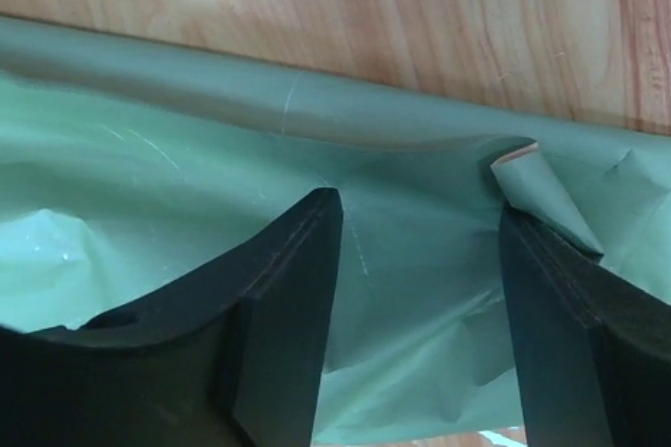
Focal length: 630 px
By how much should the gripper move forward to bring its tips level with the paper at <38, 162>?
2.2 centimetres
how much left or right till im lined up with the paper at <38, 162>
left: 10.6 centimetres
